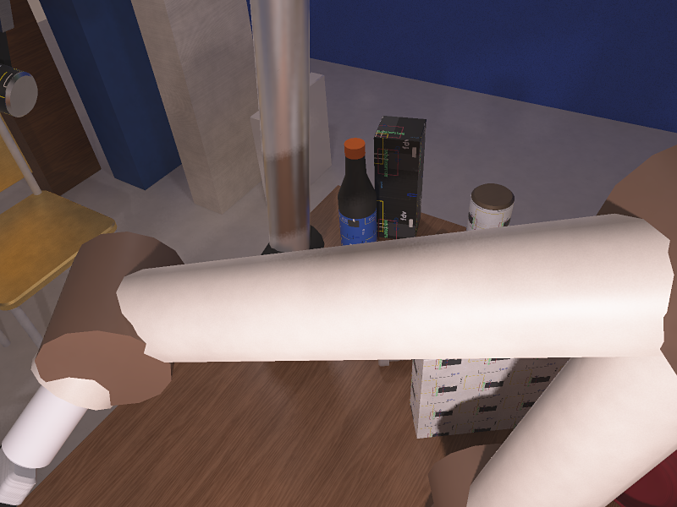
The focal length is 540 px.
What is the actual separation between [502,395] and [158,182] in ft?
8.039

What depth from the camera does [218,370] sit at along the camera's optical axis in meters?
0.775

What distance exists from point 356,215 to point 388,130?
0.467 feet

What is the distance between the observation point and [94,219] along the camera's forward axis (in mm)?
1812

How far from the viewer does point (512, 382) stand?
0.607 meters

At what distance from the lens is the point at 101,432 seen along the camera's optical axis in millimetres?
715

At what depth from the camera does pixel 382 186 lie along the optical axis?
881 millimetres

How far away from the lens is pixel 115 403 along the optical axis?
0.473 m

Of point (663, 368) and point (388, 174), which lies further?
point (388, 174)

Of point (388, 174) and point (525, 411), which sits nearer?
point (525, 411)

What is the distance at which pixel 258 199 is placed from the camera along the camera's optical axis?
8.501 ft

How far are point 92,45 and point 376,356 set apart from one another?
2.311 metres

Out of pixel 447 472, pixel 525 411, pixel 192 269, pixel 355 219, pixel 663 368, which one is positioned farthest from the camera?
pixel 355 219

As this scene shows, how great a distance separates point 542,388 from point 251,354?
0.389 m

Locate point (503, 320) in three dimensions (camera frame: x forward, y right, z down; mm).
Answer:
(296, 91, 37)

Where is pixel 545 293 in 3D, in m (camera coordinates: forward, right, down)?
(0.285, 0.110, 0.021)

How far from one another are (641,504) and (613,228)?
480 millimetres

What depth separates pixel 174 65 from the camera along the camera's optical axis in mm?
2037

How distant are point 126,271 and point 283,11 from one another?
0.931 ft

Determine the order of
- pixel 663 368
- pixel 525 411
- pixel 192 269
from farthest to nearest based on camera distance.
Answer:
pixel 525 411
pixel 192 269
pixel 663 368

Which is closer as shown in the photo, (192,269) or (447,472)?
(192,269)

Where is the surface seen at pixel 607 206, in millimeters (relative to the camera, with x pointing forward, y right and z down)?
(309, 155, -27)

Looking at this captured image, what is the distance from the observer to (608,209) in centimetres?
30.8
